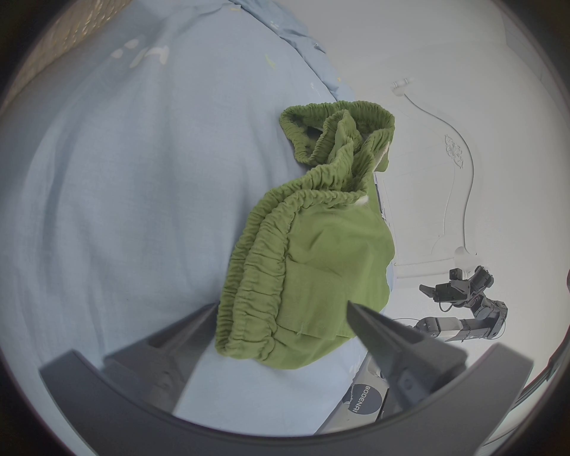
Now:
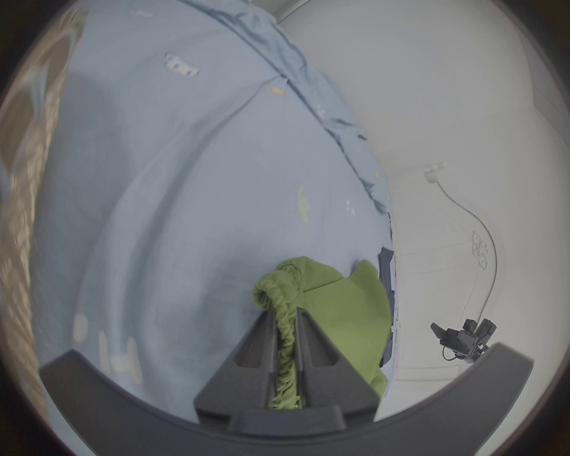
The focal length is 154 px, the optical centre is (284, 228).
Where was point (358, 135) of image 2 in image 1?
[315, 46]
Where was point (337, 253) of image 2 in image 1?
[306, 103]
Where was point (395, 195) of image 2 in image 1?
hidden
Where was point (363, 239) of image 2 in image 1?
hidden
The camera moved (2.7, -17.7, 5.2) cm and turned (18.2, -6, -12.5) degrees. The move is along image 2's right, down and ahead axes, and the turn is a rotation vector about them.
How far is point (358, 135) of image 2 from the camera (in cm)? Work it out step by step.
Match in image 1: (315, 46)
Lens distortion: too large to triangulate
Depth by eye ≈ 49.3 cm
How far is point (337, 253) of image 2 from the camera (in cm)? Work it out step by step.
Match in image 1: (306, 103)
Lens distortion: too large to triangulate
Depth by eye ≈ 24.4 cm
